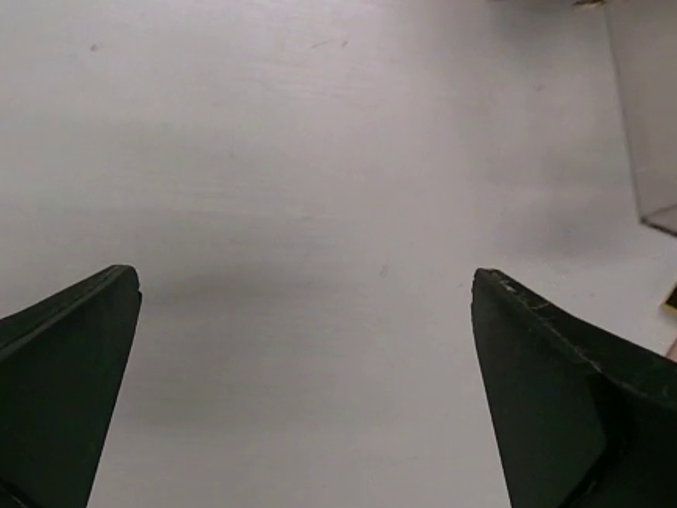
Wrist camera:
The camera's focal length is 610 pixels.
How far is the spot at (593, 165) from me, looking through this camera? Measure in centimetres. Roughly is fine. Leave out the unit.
33
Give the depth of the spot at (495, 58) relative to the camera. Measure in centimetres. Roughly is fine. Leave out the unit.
30
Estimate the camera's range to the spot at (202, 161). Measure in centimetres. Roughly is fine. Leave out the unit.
28
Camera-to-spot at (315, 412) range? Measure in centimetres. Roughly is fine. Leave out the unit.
33
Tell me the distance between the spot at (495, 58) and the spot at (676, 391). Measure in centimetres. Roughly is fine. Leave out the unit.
25
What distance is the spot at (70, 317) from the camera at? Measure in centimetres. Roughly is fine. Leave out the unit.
11
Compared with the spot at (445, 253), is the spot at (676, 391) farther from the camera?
No
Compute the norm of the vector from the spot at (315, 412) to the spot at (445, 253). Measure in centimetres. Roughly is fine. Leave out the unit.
11
